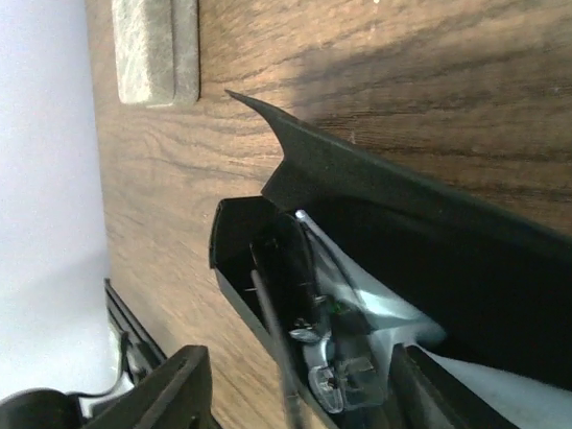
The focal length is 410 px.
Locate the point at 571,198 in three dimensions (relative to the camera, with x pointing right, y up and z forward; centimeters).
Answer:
(6.5, 0.4, 9.1)

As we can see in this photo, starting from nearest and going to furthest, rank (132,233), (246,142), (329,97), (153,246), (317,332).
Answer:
1. (317,332)
2. (329,97)
3. (246,142)
4. (153,246)
5. (132,233)

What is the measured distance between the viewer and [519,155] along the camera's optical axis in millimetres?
100

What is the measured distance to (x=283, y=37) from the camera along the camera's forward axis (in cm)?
17.6

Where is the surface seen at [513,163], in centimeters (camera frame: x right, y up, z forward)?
(5.7, 1.3, 10.1)

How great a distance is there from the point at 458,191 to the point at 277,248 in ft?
0.23

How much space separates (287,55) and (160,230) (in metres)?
0.22

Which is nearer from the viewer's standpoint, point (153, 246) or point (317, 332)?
point (317, 332)

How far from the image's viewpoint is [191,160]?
278 mm

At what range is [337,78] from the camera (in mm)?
151

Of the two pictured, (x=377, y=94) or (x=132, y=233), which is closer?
(x=377, y=94)

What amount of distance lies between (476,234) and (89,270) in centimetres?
62.1

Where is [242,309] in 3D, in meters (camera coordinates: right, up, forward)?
(-0.018, -0.039, 0.169)

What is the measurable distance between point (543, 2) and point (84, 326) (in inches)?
26.78

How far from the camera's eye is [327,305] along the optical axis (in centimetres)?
12.8

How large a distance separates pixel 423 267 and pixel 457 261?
0.01 meters

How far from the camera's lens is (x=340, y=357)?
0.12m

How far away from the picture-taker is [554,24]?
0.09m

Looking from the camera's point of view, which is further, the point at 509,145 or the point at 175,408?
the point at 509,145

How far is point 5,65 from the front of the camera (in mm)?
526

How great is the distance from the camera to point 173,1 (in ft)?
0.76

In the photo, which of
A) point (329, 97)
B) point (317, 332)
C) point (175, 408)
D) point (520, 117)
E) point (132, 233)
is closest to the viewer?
point (175, 408)

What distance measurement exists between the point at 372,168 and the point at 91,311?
618 millimetres
